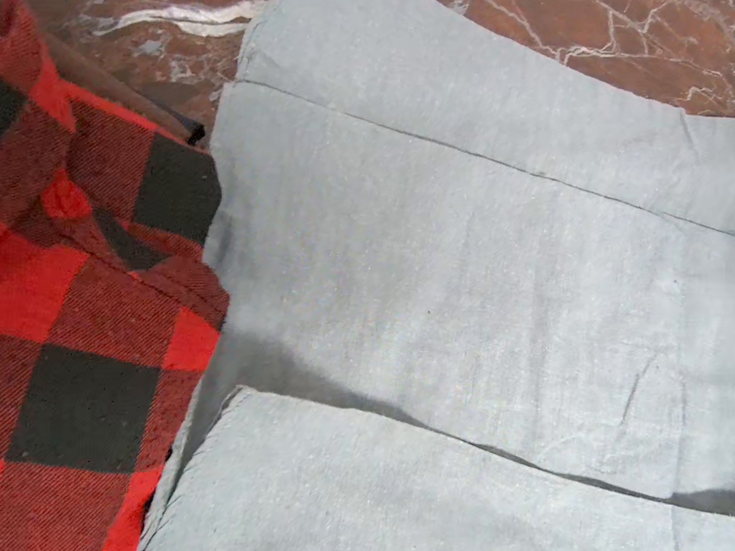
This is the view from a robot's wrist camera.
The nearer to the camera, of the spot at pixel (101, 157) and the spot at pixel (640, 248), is the spot at pixel (101, 157).
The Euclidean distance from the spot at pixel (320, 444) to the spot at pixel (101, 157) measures 15.1 cm.
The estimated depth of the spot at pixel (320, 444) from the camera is 24.4 cm.
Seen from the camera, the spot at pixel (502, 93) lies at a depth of 33.4 cm.
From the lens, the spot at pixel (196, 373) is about 20.7 cm away.
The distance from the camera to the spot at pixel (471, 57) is 33.7 cm.
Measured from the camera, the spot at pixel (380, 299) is 28.2 cm away.
